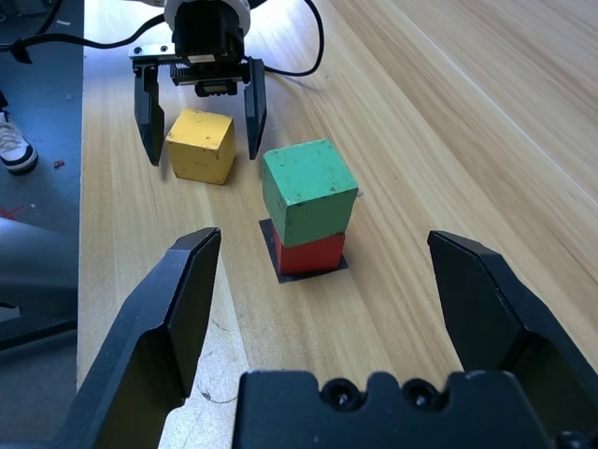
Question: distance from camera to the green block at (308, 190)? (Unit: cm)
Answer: roughly 18.9 centimetres

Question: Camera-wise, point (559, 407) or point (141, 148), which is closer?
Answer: point (559, 407)

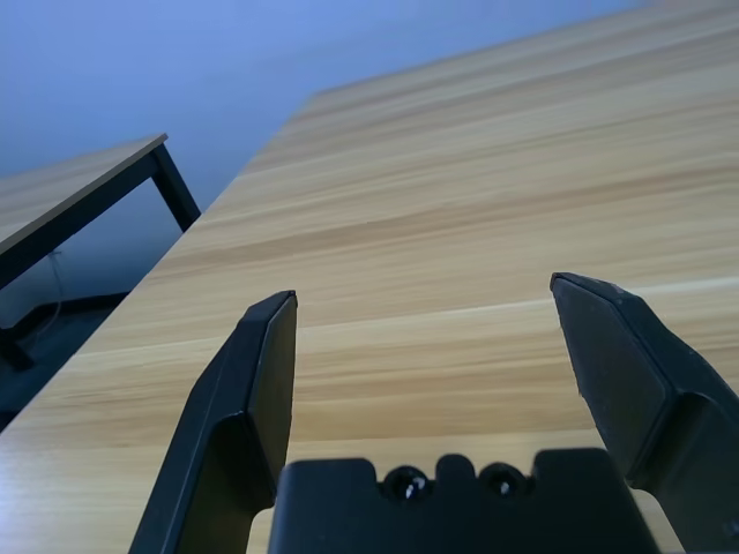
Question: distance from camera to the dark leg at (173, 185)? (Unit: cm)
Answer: roughly 100.8 centimetres

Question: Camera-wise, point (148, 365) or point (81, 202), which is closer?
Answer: point (148, 365)

